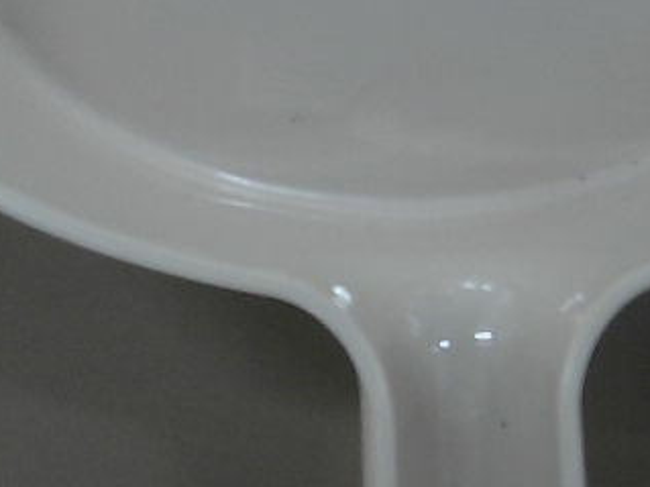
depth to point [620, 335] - 7.0 in
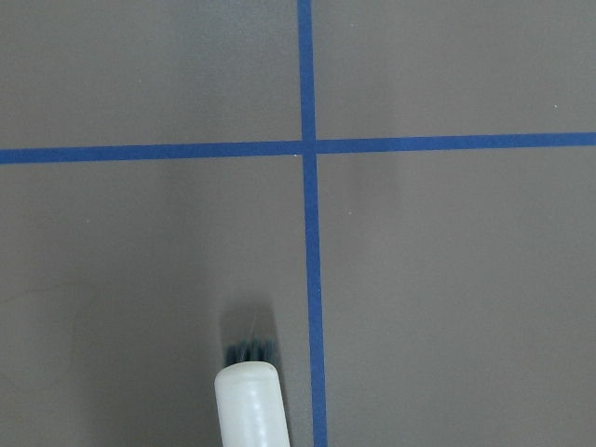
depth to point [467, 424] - 12.6 in
